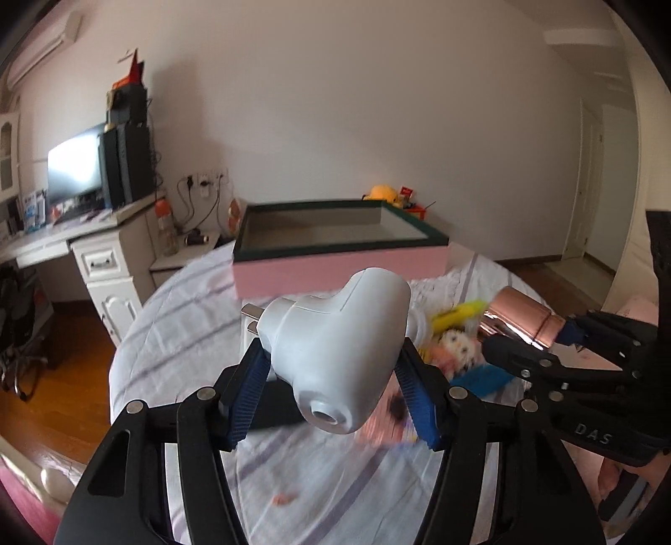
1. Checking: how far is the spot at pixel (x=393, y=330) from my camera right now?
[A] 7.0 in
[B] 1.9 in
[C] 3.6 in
[C]
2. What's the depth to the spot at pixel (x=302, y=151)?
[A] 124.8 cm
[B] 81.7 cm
[A]
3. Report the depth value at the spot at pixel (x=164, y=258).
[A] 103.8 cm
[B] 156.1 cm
[A]
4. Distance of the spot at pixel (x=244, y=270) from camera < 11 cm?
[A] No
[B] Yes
[A]
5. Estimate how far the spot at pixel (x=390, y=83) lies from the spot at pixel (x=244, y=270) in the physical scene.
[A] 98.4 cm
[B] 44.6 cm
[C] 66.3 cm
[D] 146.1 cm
[D]
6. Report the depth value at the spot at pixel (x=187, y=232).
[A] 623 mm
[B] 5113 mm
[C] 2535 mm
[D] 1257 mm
[D]
